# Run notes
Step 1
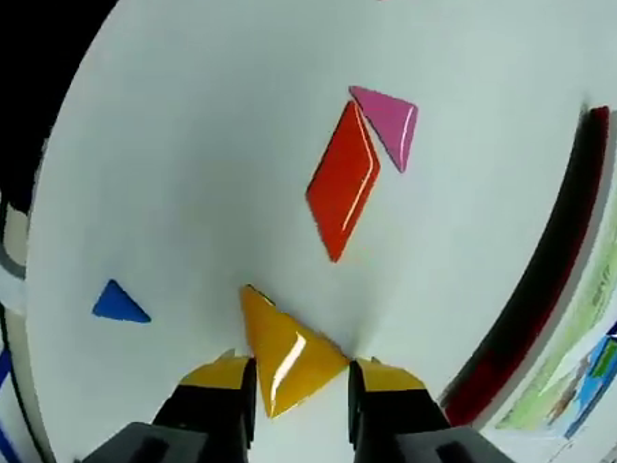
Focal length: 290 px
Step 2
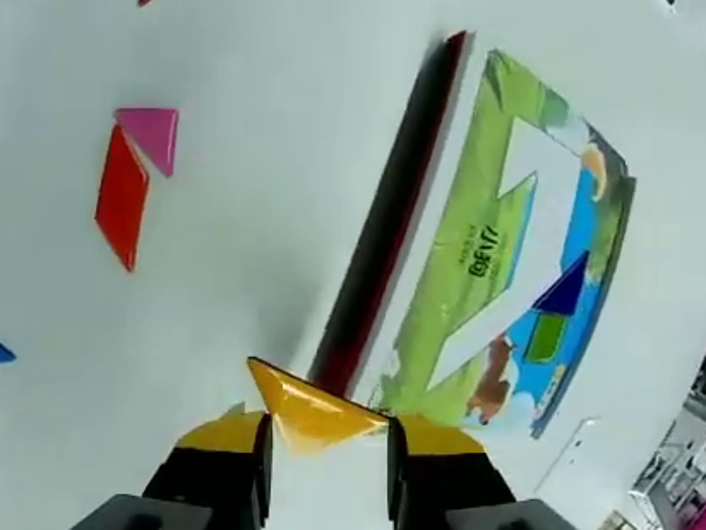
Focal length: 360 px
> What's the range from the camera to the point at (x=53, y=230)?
122 millimeters.
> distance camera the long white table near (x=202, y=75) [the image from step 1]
103 millimeters.
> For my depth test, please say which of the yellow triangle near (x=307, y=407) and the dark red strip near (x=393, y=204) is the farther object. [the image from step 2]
The dark red strip.
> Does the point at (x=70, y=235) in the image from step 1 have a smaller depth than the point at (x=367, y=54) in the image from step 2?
Yep.
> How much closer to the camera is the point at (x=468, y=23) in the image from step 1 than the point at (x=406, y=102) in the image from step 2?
61 millimeters.
